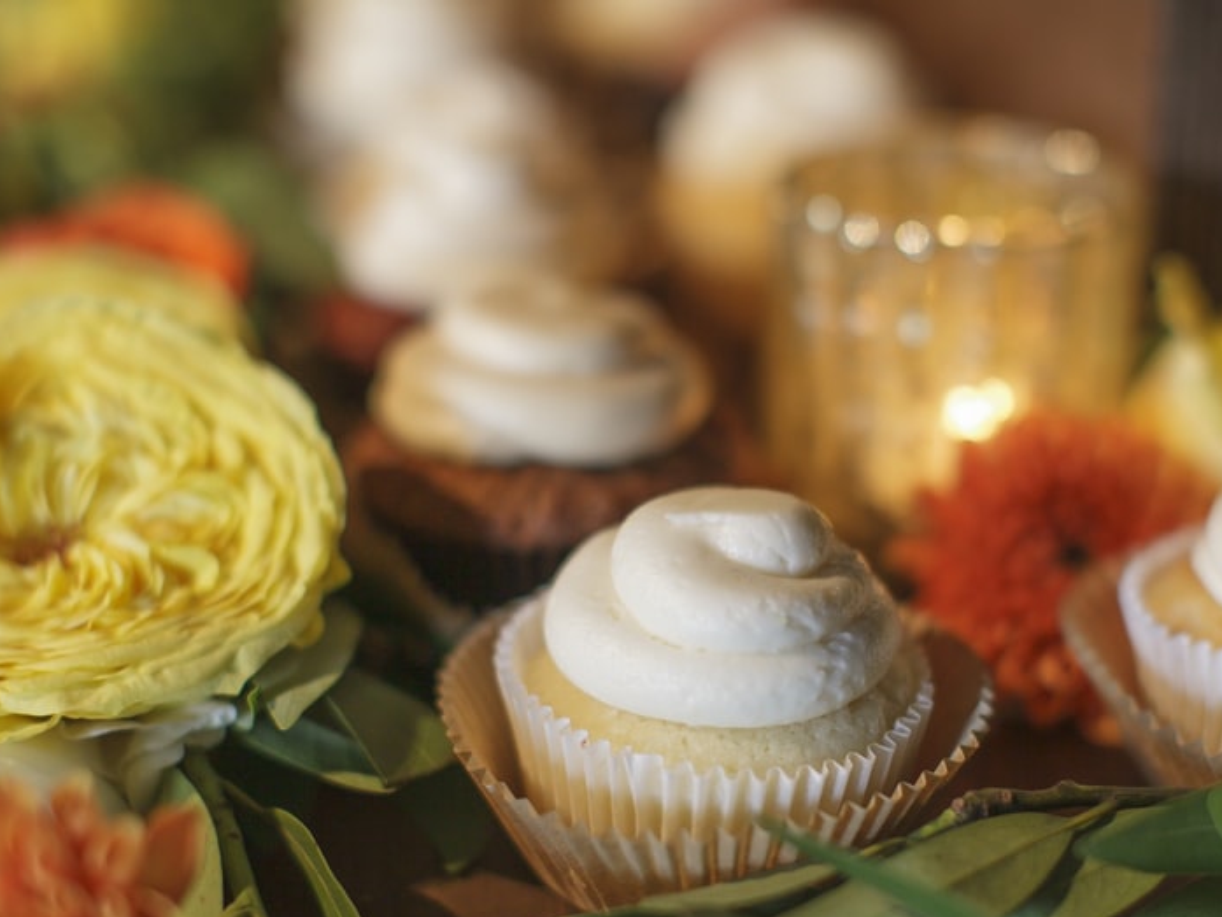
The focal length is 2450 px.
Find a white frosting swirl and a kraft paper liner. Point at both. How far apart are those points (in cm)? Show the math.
White frosting swirl: at (721, 611), depth ≈ 33.6 cm
Kraft paper liner: at (686, 847), depth ≈ 34.4 cm
Gap in the image plane ≈ 3.3 cm
Depth gap = 34.4 - 33.6 = 0.8 cm
Straight-line distance = √(gap in the image plane² + depth gap²) = √(3.3² + 0.8²) = 3.4 cm
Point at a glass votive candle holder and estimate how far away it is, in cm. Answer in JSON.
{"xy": [942, 304], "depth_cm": 44.9}
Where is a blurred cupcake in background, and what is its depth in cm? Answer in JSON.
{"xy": [526, 435], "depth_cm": 41.7}
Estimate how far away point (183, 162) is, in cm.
58.7
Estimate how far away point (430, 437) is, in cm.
42.4
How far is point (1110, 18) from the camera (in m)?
0.53
